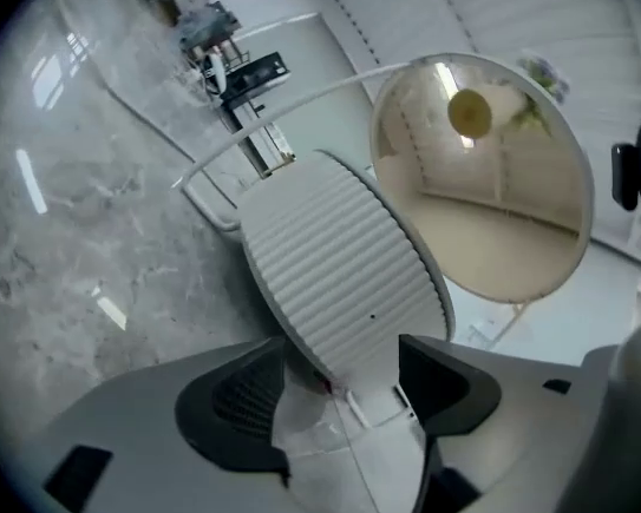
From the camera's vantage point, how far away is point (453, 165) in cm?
27.4

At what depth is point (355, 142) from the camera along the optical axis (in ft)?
9.461

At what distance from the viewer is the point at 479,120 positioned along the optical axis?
16.5 cm

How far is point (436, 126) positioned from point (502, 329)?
1.467 meters

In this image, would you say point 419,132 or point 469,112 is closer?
point 469,112

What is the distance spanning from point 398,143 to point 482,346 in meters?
1.351

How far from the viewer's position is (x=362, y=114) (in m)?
2.670

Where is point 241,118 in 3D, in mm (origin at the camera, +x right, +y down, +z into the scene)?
(-1283, -2103, 2251)

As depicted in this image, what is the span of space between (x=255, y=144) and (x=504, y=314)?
364.3 centimetres

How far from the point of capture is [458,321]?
128.9 cm

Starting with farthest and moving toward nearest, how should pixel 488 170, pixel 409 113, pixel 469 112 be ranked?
pixel 409 113
pixel 488 170
pixel 469 112

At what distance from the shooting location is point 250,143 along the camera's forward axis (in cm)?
248.4

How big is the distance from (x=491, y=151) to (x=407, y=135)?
186 mm

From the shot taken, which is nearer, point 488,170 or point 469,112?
point 469,112

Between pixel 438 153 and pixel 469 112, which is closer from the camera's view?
pixel 469 112

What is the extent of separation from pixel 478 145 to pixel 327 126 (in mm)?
3270

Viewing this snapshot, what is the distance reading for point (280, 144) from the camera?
270.5 cm

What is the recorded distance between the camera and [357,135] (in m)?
2.830

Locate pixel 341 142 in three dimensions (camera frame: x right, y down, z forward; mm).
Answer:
(343, -2075, 2854)

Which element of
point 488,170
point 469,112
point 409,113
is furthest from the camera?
point 409,113

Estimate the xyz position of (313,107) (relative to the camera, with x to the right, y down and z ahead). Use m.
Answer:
(-0.189, -2.544, 2.516)

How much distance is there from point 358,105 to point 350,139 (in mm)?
687

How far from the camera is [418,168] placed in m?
0.363
